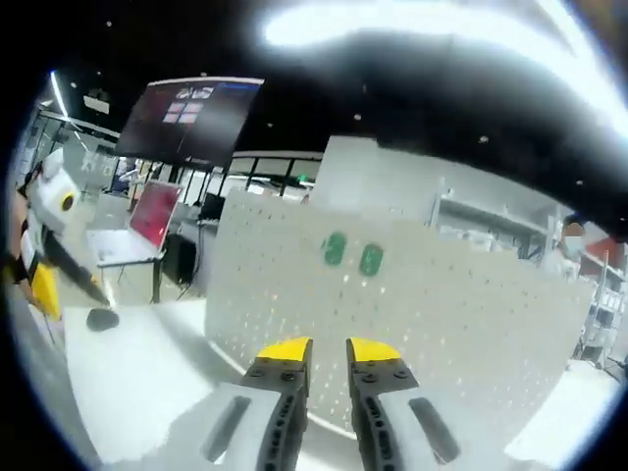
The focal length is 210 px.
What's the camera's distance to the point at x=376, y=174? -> 9.1 feet
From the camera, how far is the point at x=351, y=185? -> 9.4 feet
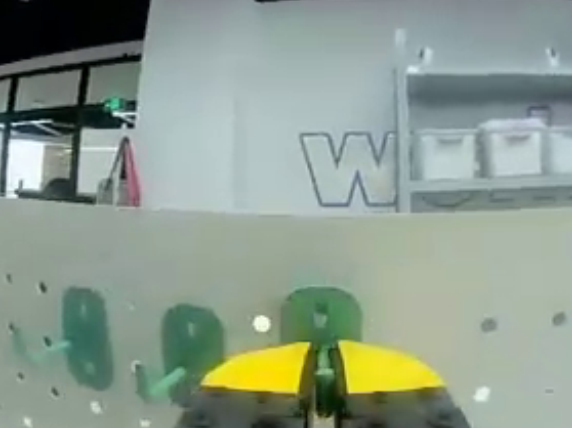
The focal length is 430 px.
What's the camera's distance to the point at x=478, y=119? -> 7.7 feet
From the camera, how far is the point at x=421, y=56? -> 6.5 feet
